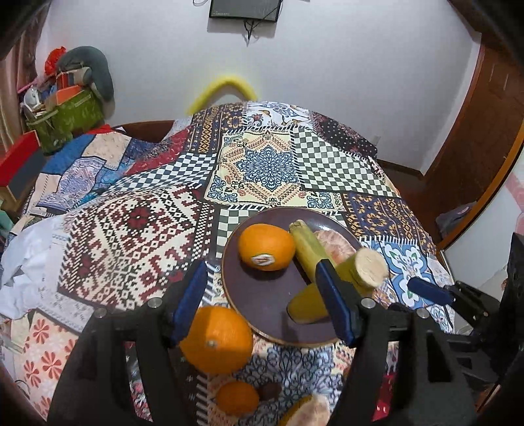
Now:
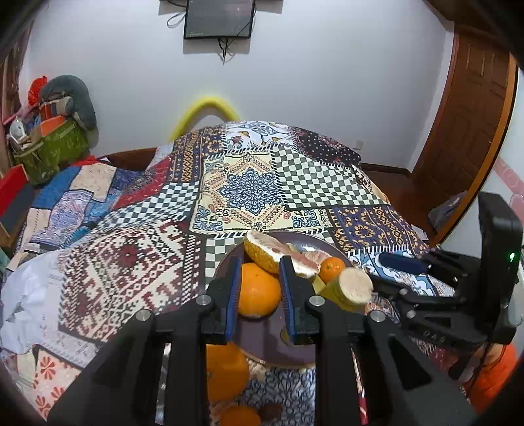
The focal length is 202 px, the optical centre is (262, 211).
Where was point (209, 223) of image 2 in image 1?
[223, 194]
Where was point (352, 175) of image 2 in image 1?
[368, 166]
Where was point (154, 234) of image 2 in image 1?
[168, 199]
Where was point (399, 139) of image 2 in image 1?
[415, 140]
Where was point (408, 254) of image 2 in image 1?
[416, 249]
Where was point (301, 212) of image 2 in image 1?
[316, 193]
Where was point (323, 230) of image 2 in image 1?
[336, 213]
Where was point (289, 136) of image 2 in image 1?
[309, 120]
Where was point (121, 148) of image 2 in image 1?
[138, 119]
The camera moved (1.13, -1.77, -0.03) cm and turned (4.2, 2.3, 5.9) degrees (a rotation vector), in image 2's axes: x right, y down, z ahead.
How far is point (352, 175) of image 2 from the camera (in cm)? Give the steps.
Match in image 1: (368, 166)
Lens distortion: too large to triangulate
Depth by eye ≈ 53.9 cm
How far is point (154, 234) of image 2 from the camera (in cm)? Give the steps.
Match in image 1: (168, 199)
Lens distortion: too large to triangulate
Depth by eye ≈ 26.6 cm
